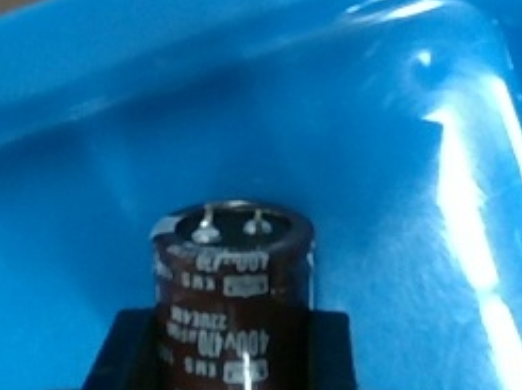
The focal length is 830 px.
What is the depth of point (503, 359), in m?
0.17
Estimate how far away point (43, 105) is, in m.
0.14
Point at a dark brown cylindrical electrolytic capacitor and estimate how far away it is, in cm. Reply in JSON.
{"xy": [229, 261], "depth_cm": 13.8}
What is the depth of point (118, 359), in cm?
14.1
